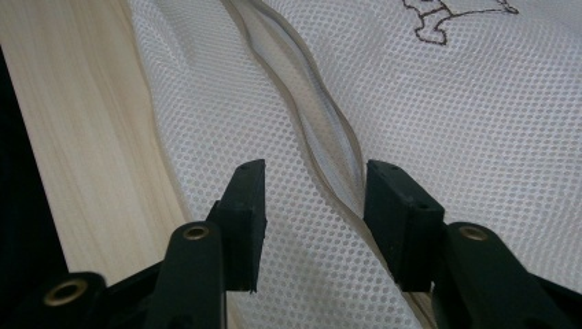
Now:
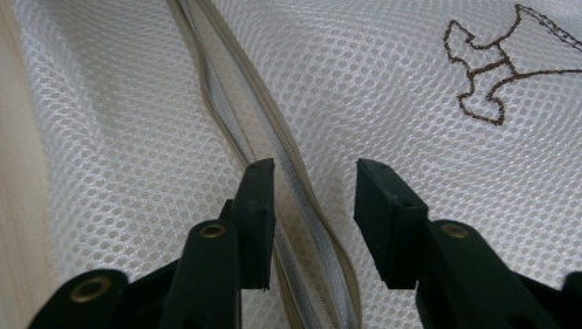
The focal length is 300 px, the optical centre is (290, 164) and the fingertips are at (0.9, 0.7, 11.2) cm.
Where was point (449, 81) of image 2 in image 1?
[406, 19]
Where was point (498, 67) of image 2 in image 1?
[439, 11]
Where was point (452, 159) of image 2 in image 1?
[416, 70]
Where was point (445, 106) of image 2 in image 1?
[406, 35]
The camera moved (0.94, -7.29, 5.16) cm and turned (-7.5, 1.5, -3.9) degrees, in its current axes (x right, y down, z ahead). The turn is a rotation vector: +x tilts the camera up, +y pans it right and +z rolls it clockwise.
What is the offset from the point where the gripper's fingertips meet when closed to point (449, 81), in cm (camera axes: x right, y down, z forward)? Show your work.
Same point in image 1: (406, 19)
Lens distortion: small
Without the rotation = (406, 19) rotated by (7.5, -1.5, 3.9) degrees = (417, -22)
Shift in y = -22 - 81 = -103 px
Pixels from centre = -22 - 164 = -186 px
Depth = (focal length × move down - pixels from centre × move ahead) / shift = (300 × (-7.29) - (-186) × 5.16) / (-103) = (-2187 - (-959.76)) / (-103) = -1227.24 / (-103) = 11.9 cm
Right of the camera = (x - centre x) × depth / focal length = (449 - 290) × 11.9 / 300 = 6.3 cm
Down from the camera = (y - centre y) × depth / focal length = (81 - 164) × 11.9 / 300 = -3.3 cm
From the fingertips = (right, down, depth) - fingertips = (6.3, -3.3, 11.9) - (0.9, 0.7, 11.2) = (5.4, -4.0, 0.7) cm
Between the fingers? no
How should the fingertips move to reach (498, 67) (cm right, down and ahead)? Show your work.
Same point in image 1: (439, 11)
Lens distortion: small
Without the rotation = (439, 11) rotated by (7.5, -1.5, 3.9) degrees = (452, -28)
Shift in y = -28 - 67 = -95 px
Pixels from centre = -28 - 164 = -192 px
Depth = (focal length × move down - pixels from centre × move ahead) / shift = (300 × (-7.29) - (-192) × 5.16) / (-95) = (-2187 - (-990.72)) / (-95) = -1196.28 / (-95) = 12.6 cm
Right of the camera ≈ 8.9 cm
Down from the camera ≈ -4.1 cm
From the fingertips = (right, down, depth) - fingertips = (8.9, -4.1, 12.6) - (0.9, 0.7, 11.2) = (8.0, -4.8, 1.4) cm
Between the fingers? no
